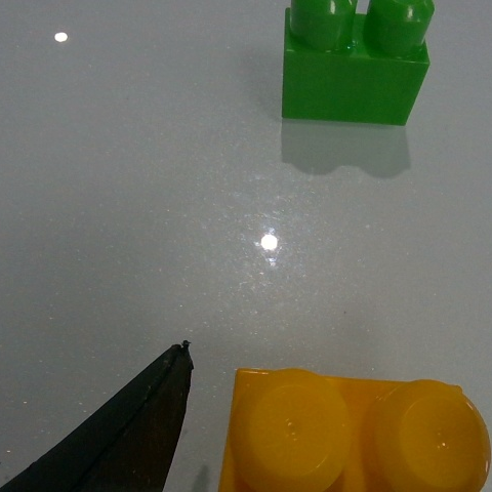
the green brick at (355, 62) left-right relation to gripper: Right
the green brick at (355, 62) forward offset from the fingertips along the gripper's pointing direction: 11.4 centimetres
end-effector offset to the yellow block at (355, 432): Right: 0.2 centimetres, down: 1.4 centimetres, back: 1.7 centimetres
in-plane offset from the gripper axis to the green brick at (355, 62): Right: 1.1 centimetres, up: 5.3 centimetres
